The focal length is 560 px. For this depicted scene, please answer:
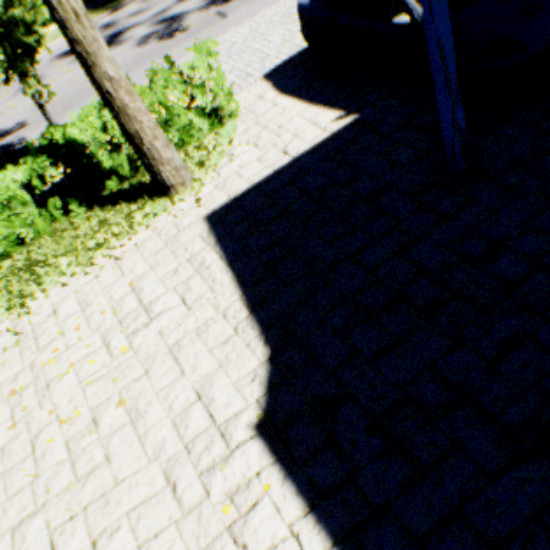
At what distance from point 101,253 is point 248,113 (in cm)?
391

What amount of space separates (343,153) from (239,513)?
18.0 feet

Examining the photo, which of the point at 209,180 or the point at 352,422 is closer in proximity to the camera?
the point at 352,422

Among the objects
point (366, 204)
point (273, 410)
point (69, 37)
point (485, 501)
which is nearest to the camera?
point (485, 501)

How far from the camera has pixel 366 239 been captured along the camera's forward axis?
6836 mm

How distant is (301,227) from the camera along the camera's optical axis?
7495 millimetres

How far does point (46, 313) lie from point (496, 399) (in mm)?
6315

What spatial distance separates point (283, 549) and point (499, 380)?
2.33 meters

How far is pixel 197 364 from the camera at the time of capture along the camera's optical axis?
6.32m

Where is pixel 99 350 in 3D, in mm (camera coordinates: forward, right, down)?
(7155, -2236, 983)

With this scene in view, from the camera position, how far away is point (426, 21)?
598 centimetres

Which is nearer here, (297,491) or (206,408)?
(297,491)

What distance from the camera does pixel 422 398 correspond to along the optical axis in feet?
16.3

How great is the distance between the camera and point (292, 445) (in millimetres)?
5099

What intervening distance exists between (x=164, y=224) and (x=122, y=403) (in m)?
3.40

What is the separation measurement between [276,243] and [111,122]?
426cm

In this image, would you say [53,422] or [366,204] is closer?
[53,422]

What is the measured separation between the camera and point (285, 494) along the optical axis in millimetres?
4762

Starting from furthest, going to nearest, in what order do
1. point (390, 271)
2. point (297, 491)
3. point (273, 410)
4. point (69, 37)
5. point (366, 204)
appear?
point (69, 37)
point (366, 204)
point (390, 271)
point (273, 410)
point (297, 491)

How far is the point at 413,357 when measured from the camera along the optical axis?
5.33 metres

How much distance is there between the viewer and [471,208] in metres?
6.57

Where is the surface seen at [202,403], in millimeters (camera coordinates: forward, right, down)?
(5872, -756, 1368)

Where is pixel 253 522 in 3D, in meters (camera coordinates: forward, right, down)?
(4.68, -0.18, 2.12)
